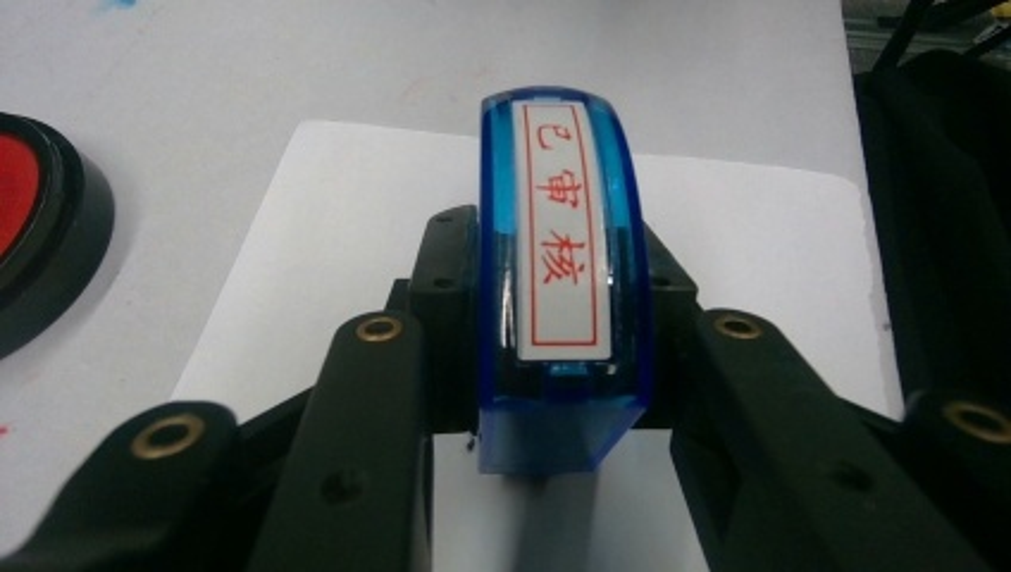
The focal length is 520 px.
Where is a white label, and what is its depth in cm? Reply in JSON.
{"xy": [563, 303], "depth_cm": 7.4}
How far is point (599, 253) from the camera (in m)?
0.077
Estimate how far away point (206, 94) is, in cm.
14.9
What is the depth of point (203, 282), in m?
0.121
